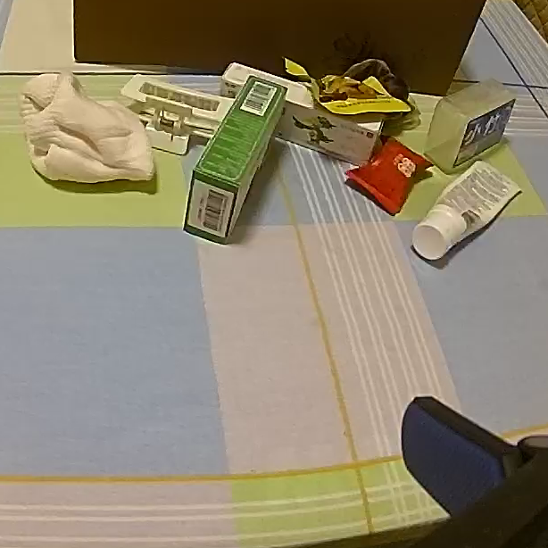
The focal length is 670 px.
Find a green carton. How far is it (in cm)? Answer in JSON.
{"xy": [235, 160], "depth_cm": 40.9}
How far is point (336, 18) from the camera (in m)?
0.515
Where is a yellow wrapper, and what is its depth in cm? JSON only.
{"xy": [352, 93], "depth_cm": 48.4}
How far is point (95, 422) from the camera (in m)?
0.350
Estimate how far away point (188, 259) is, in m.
0.428
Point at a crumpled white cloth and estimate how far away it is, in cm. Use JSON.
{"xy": [84, 133], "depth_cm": 43.4}
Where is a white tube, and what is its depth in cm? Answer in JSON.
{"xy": [463, 207], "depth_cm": 46.0}
